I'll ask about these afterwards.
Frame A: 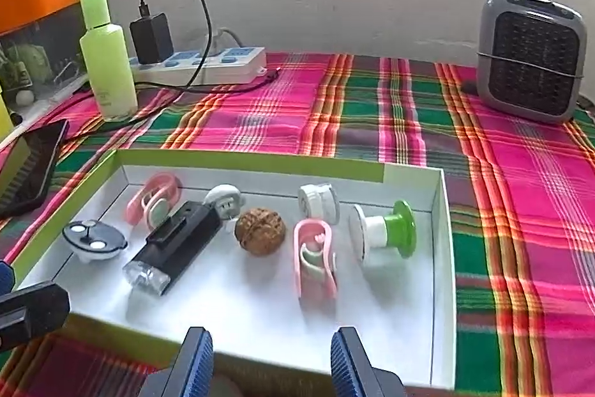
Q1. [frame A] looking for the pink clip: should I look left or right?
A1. Left.

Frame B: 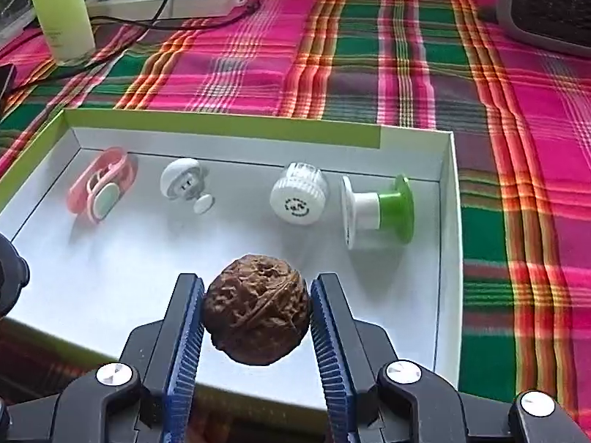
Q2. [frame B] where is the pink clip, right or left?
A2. Left.

